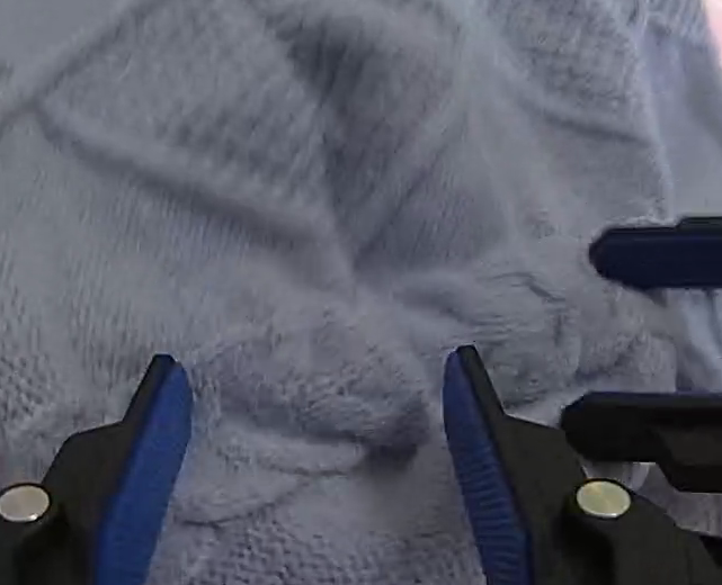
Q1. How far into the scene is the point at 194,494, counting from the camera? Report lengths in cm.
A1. Roughly 12.2 centimeters.

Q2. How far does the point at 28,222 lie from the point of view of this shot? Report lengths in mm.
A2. Roughly 123 millimeters.

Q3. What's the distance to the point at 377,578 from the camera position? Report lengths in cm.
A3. I'd say 13.3 centimeters.

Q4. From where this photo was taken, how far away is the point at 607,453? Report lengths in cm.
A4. Estimated at 14.8 centimeters.

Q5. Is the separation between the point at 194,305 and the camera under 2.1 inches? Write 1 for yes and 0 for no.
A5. 0

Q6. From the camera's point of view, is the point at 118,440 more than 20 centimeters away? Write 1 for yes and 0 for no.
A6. 0

